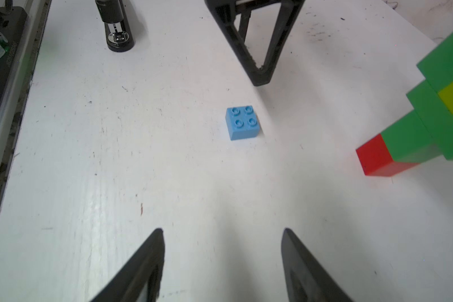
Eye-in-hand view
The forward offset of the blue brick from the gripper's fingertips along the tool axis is 0.139 m.
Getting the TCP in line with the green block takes 0.178 m right and 0.031 m up.
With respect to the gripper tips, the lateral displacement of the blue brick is 0.026 m right.
